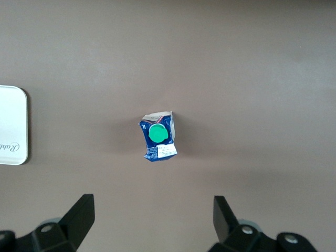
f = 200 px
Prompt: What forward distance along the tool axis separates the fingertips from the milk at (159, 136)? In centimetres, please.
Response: 20 centimetres

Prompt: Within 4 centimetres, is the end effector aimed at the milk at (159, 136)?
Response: Yes

